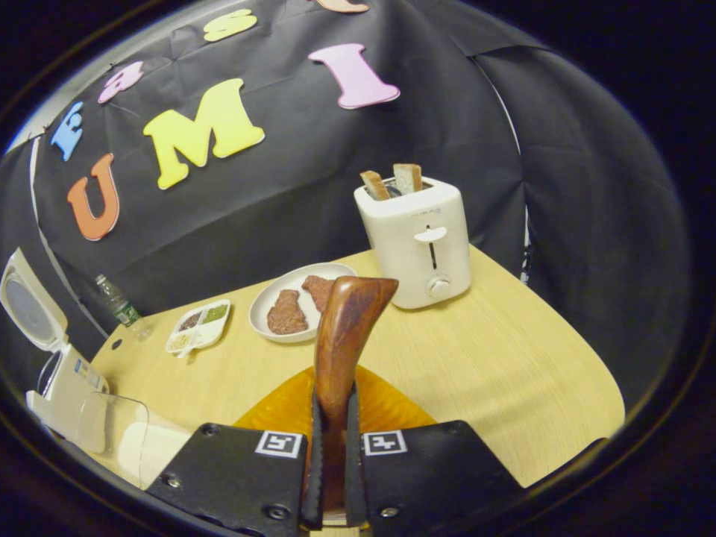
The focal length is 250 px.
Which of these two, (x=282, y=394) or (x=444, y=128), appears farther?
(x=444, y=128)

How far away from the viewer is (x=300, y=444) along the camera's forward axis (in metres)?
0.058

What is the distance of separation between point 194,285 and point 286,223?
370 mm

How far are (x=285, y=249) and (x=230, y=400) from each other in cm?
47.1

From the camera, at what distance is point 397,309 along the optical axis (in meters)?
0.333

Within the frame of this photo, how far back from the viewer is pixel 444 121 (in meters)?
0.525

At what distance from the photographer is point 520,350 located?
0.206 metres

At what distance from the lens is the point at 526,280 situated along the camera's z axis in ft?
2.606

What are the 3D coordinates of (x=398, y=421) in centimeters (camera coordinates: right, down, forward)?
(2.0, 7.3, 8.1)

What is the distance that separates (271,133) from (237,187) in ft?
0.615

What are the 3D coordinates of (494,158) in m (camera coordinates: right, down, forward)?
(0.436, -0.384, 0.579)

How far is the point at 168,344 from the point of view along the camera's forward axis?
1.161 ft

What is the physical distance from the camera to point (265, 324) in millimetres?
366

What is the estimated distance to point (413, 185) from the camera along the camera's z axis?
0.317 metres

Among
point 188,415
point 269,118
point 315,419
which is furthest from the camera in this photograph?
point 269,118

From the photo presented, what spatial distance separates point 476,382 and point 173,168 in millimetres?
831

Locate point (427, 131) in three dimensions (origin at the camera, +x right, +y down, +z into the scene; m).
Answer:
(0.205, -0.426, 0.539)

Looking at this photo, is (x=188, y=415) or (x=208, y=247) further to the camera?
(x=208, y=247)

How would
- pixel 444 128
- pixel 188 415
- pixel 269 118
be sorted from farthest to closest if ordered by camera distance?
pixel 444 128, pixel 269 118, pixel 188 415

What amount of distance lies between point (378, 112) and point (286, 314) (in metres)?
0.594

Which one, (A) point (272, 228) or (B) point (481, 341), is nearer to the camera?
(B) point (481, 341)

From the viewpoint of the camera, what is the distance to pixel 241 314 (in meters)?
0.431

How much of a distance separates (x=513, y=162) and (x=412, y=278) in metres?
0.670
